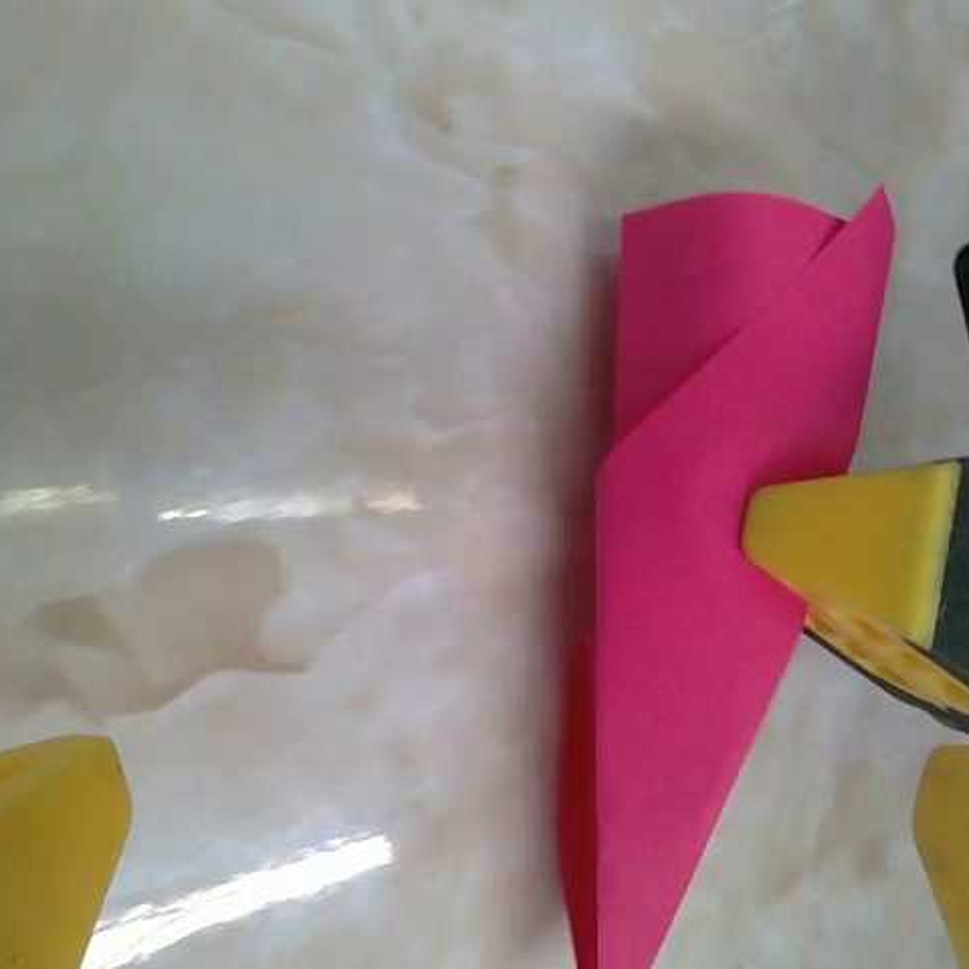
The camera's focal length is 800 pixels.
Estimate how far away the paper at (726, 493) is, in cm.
16.6
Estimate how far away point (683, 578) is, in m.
0.158
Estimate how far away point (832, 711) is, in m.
0.274
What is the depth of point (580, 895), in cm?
16.6
